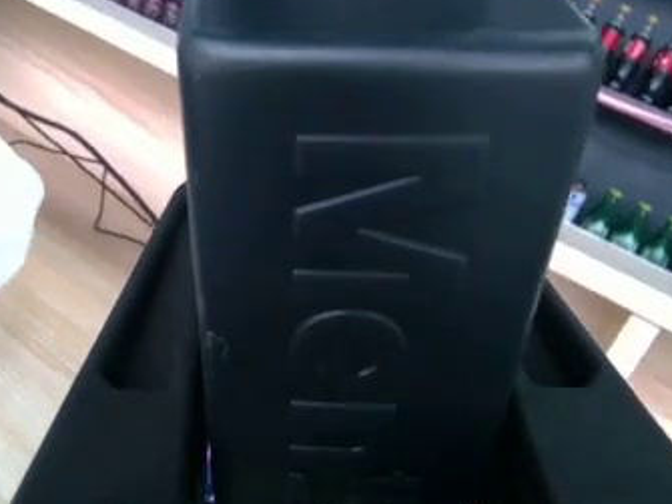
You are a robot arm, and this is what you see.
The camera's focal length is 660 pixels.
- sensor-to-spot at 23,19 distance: 27.1 inches
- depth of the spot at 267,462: 3.3 inches
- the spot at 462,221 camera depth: 2.5 inches
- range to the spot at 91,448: 2.8 inches
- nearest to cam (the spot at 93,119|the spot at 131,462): The spot at 131,462
